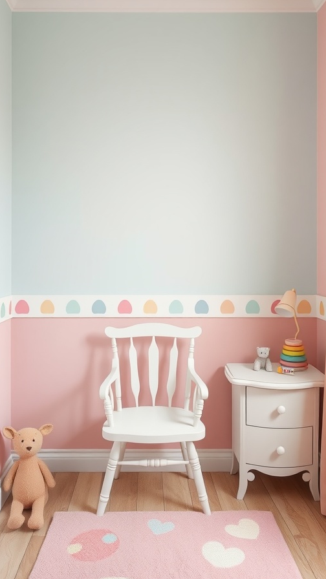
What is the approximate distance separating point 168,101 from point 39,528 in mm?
2300

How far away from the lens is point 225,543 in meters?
2.04

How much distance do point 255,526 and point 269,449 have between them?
378 mm

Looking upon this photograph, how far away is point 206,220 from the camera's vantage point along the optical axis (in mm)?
2726

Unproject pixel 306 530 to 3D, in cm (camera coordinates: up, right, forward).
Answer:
(-109, 65, 217)

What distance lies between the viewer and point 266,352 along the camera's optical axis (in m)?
2.57

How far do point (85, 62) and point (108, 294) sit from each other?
4.34 feet

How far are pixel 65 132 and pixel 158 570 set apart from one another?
2.22 meters

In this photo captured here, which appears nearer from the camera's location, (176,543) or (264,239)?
(176,543)

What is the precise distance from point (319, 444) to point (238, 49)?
2.27m

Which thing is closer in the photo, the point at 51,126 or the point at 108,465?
the point at 108,465

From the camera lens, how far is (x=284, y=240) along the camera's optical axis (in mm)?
2752

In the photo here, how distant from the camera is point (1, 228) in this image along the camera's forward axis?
2.50 m

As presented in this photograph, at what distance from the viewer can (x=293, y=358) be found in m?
2.54

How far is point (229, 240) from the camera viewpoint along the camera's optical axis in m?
2.74

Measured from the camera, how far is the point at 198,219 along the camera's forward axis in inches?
107

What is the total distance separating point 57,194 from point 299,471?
1.97m

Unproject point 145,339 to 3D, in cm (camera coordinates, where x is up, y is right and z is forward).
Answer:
(-29, -10, 275)

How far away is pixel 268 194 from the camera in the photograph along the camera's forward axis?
274 centimetres

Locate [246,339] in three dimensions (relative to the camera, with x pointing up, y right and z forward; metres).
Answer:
(-0.29, 0.49, 2.78)
